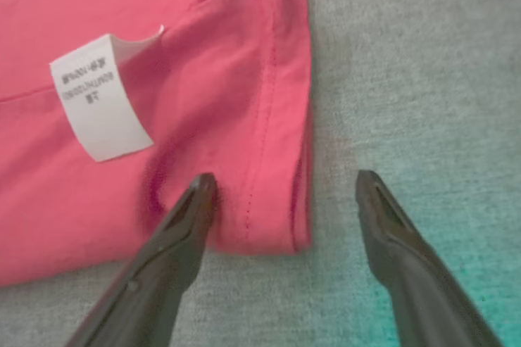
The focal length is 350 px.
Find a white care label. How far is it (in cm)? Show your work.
Location: (108, 131)
Endpoints: (103, 36), (137, 150)
Span in pixels = √((137 − 103)² + (150 − 36)²) = 119 px
Physical span ≈ 3.5 cm
Distance = focal length × physical span / span in pixels = 350 × 3.5 / 119 = 10.3 cm
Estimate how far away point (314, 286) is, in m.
0.098
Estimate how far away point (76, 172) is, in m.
0.120
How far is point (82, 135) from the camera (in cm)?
10.7
